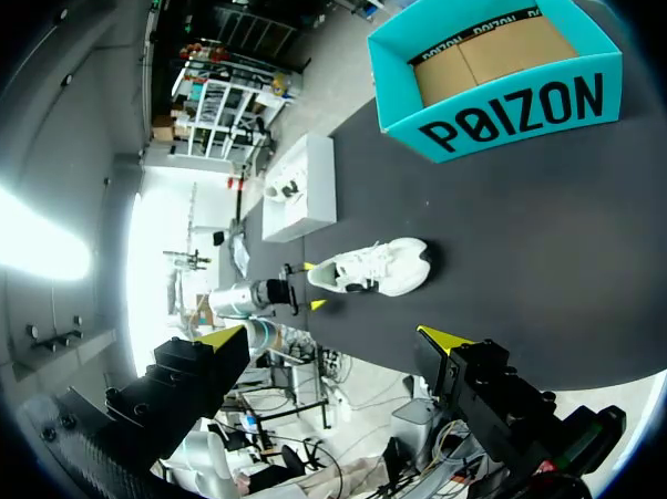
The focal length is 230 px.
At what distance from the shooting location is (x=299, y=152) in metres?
0.768

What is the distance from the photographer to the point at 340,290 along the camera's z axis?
0.525m

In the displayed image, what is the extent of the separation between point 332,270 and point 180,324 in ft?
4.406

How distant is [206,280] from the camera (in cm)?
404.5

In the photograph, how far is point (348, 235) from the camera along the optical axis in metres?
0.633

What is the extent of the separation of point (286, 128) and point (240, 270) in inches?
101.21

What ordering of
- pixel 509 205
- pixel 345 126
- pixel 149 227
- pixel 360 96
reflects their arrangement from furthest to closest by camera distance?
pixel 149 227
pixel 360 96
pixel 345 126
pixel 509 205

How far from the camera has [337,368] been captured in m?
1.865

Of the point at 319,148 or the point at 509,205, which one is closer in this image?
the point at 509,205

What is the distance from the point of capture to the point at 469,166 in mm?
352

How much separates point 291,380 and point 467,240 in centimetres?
205.8

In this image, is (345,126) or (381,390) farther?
(381,390)

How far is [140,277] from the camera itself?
11.645ft

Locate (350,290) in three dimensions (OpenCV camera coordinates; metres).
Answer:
(0.038, 0.090, 0.510)

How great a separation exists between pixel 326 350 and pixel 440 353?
6.784 ft

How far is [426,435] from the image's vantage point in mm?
786

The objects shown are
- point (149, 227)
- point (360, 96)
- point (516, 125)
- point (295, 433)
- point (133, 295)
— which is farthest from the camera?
point (149, 227)

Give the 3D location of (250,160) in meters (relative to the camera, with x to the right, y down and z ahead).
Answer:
(-1.846, -1.979, 4.763)

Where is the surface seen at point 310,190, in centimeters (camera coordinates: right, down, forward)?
(-6.4, -16.4, 64.1)

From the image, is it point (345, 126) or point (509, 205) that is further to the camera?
point (345, 126)

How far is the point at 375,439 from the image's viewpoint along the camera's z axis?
1.437 meters

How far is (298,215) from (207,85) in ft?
10.539

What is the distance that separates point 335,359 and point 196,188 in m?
4.590
